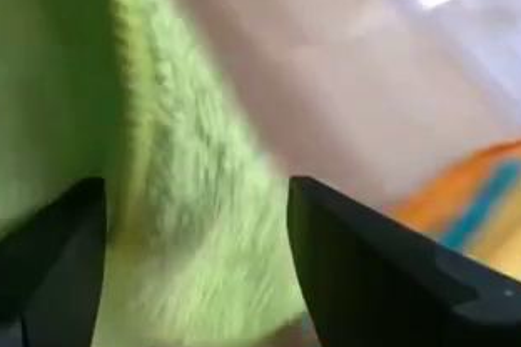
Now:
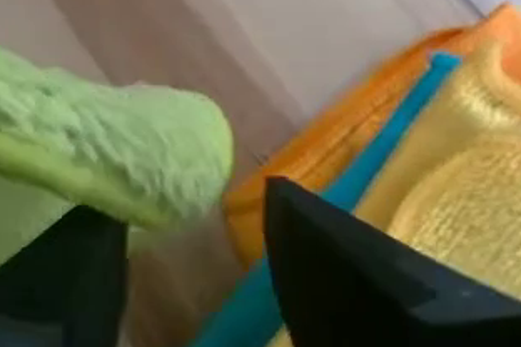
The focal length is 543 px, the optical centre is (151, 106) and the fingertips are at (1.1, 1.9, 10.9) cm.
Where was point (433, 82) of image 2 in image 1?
[506, 177]
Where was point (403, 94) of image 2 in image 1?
[477, 185]
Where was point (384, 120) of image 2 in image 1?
[462, 205]
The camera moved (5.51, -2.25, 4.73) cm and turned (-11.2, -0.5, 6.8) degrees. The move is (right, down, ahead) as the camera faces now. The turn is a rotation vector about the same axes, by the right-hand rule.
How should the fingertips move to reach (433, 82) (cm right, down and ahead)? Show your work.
Same point in image 1: (506, 177)
Lens distortion: small
Corrected for the turn = (506, 177) rotated by (11.2, 0.5, -6.8) degrees = (513, 28)
Shift in x = 513 - 433 = 80 px
Pixels from centre = 513 - 151 = 362 px
Depth = (focal length · move right - pixels from centre · move ahead) / shift = (543 · 5.51 - 362 · 4.73) / 80 = (2991.93 - 1712.26) / 80 = 1279.67 / 80 = 16.0 cm
Right of the camera = (x - centre x) · depth / focal length = (433 - 151) · 16.0 / 543 = 8.3 cm
Down from the camera = (y - centre y) · depth / focal length = (82 - 106) · 16.0 / 543 = -0.7 cm
Offset = (right, down, depth) - fingertips = (8.3, -0.7, 16.0) - (1.1, 1.9, 10.9) = (7.2, -2.6, 5.1) cm
Would the fingertips close on that exact spot? no
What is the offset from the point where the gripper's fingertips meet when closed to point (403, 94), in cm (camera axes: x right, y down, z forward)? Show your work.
Same point in image 1: (477, 185)
Lens distortion: small
Corrected for the turn = (477, 185) rotated by (11.2, 0.5, -6.8) degrees = (484, 39)
Shift in x = 484 - 403 = 81 px
Pixels from centre = 484 - 151 = 333 px
Depth = (focal length · move right - pixels from centre · move ahead) / shift = (543 · 5.51 - 333 · 4.73) / 81 = (2991.93 - 1575.09) / 81 = 1416.84 / 81 = 17.5 cm
Right of the camera = (x - centre x) · depth / focal length = (403 - 151) · 17.5 / 543 = 8.1 cm
Down from the camera = (y - centre y) · depth / focal length = (94 - 106) · 17.5 / 543 = -0.4 cm
Offset = (right, down, depth) - fingertips = (8.1, -0.4, 17.5) - (1.1, 1.9, 10.9) = (7.0, -2.3, 6.6) cm
Would the fingertips close on that exact spot? no
